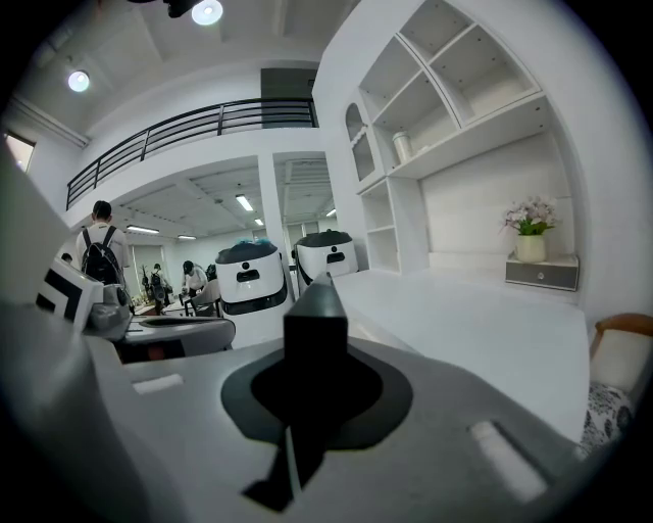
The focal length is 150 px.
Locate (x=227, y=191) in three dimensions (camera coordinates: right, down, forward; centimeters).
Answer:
(-218.7, -152.4, 298.7)

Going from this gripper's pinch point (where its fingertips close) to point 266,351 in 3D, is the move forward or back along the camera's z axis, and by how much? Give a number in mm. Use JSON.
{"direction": "back", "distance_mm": 33}

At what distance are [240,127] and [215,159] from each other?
79.8 centimetres

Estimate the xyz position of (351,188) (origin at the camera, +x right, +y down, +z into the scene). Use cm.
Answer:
(29.8, -74.9, 153.8)

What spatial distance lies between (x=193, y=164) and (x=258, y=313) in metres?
2.207

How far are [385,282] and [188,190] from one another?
3.536m

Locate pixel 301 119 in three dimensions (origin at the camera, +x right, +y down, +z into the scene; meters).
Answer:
(-0.372, -2.367, 2.057)

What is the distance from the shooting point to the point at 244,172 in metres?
2.461

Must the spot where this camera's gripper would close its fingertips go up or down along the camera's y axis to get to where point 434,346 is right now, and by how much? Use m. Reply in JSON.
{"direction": "down", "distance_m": 0.113}

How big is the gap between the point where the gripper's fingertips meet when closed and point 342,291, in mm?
570

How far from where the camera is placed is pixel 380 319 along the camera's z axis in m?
0.379

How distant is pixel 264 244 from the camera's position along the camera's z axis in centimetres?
117.4

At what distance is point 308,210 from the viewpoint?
4.837 meters

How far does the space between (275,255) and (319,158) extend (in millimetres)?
1887

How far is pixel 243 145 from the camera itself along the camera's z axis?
170.7cm

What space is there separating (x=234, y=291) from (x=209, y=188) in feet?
9.774

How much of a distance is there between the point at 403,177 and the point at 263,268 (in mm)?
1057

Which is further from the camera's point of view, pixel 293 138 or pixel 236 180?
pixel 236 180

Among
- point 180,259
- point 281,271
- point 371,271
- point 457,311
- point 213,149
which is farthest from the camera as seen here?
point 180,259

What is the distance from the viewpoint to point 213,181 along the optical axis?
2.458 meters

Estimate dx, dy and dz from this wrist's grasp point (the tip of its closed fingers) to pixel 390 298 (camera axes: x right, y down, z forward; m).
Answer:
(0.234, 0.083, 0.382)

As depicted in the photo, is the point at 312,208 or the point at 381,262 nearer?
the point at 381,262

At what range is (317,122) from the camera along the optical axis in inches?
79.44

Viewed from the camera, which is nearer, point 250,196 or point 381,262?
point 381,262

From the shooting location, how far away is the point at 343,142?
1.451 m

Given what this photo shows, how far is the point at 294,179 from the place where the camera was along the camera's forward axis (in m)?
3.191

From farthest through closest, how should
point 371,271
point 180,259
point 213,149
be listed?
point 180,259 > point 213,149 > point 371,271
